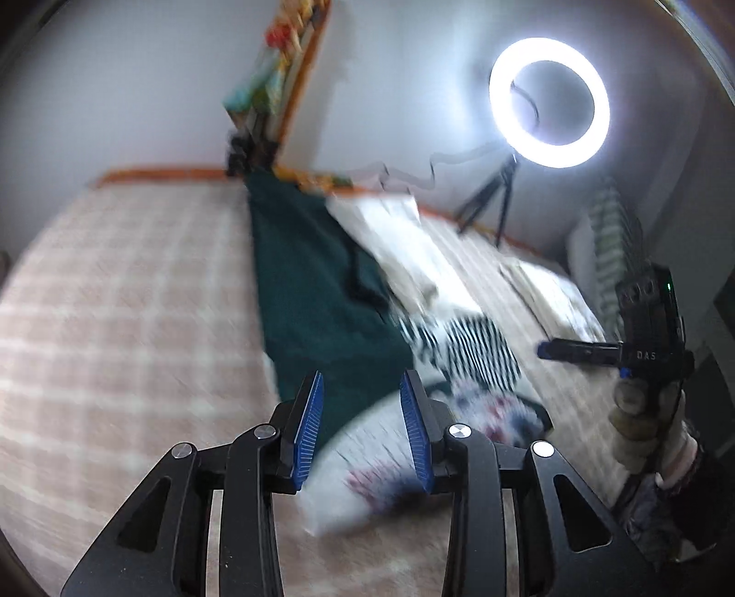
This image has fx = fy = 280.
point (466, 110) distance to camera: 14.8 in
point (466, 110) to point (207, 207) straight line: 17.0 in
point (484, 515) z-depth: 1.7 in
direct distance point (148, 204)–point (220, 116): 6.9 in
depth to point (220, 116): 12.2 in
